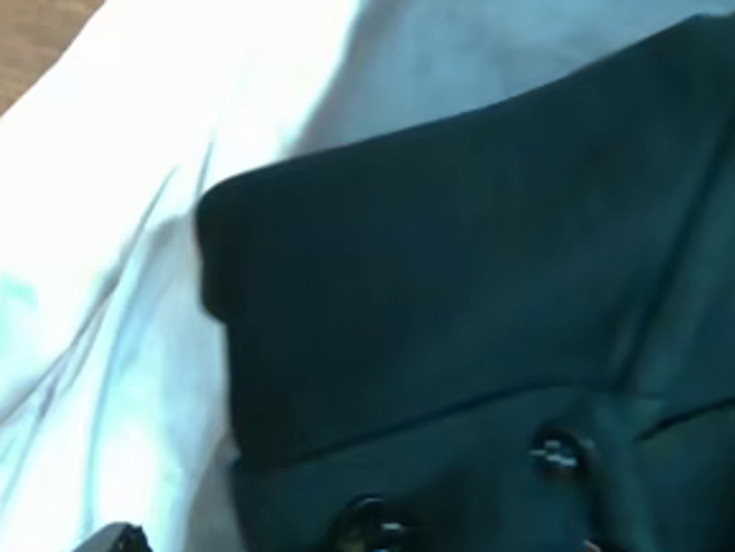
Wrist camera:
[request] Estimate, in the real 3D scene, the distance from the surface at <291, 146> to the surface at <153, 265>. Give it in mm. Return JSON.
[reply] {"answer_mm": 49}
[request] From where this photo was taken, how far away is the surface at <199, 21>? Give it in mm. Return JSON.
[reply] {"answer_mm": 242}
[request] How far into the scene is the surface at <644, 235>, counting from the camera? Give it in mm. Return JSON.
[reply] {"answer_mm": 156}
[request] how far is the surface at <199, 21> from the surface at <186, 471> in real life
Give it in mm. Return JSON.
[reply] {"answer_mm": 130}
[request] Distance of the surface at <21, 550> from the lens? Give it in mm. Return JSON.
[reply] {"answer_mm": 205}
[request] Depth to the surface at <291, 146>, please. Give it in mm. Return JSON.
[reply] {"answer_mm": 219}
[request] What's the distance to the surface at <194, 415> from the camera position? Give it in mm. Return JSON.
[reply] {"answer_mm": 202}
